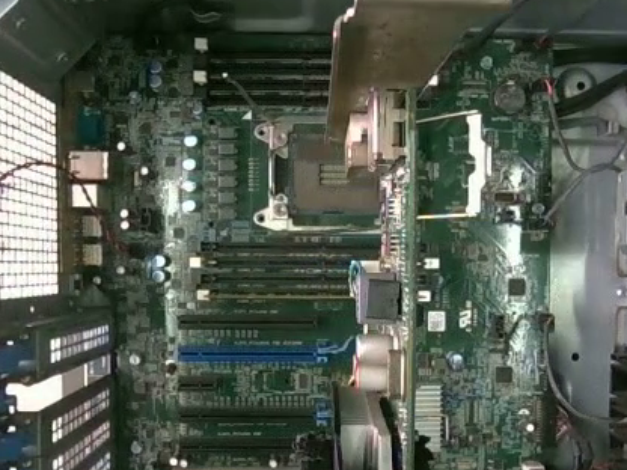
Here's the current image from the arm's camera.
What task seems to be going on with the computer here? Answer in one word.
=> Disassembly
Please tell me the depth of the point located at column 391, row 416 as seen from the camera. Roughly is fine. Don't use digits.
=> Thirteen centimetres.
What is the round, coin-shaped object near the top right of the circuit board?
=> A coin cell battery
Tell me the distance from the camera to the motherboard located at column 243, row 296. Roughly is fine. Don't use digits.
=> Thirty-eight centimetres.
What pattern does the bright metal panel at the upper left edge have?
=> It has a grid of many small holes, like a mesh.
